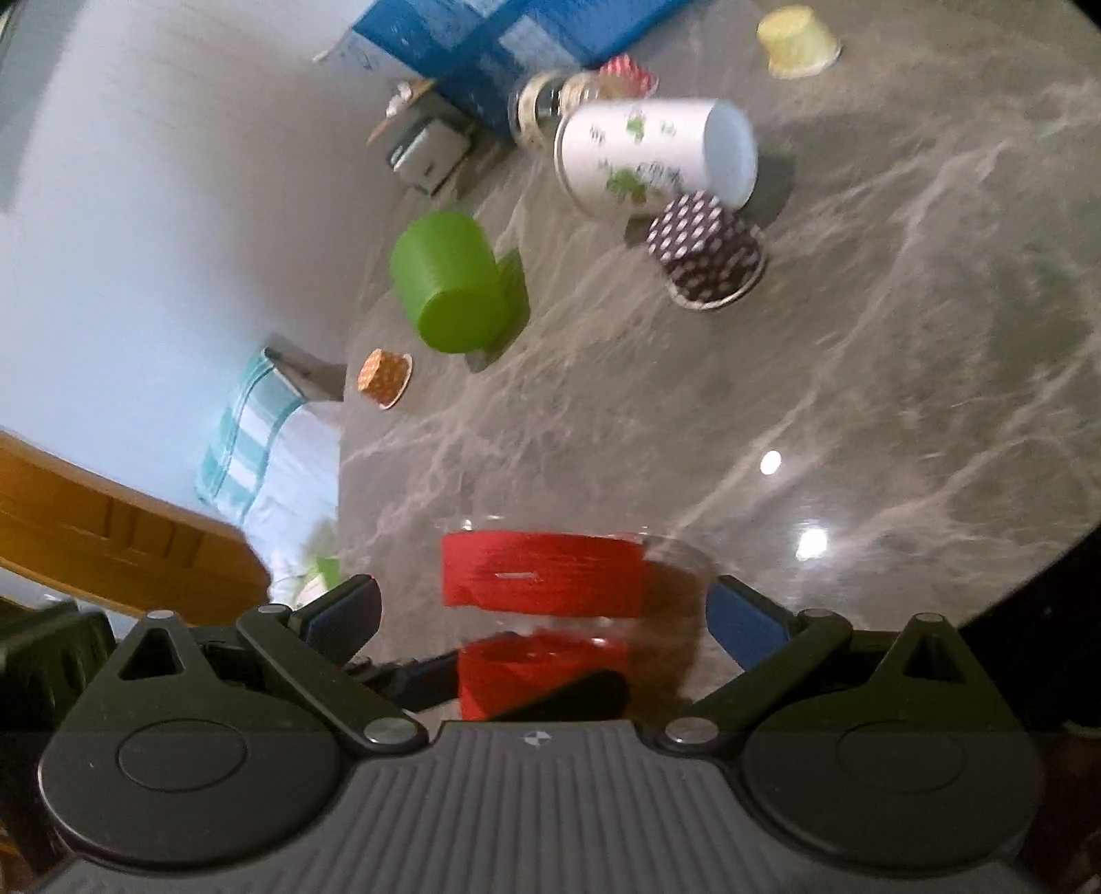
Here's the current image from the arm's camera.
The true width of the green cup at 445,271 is 7 cm.
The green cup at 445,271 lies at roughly 30 cm from the camera.
